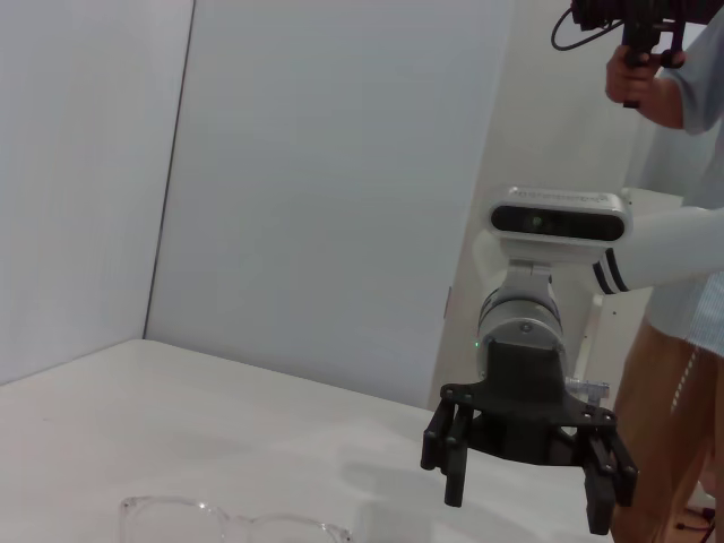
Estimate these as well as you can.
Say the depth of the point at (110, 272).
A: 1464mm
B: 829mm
B: 829mm

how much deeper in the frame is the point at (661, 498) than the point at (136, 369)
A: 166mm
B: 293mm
B: 293mm

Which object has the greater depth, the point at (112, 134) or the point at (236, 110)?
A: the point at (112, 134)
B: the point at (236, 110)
B: the point at (236, 110)

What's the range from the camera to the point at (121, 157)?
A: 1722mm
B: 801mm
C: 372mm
B: 801mm

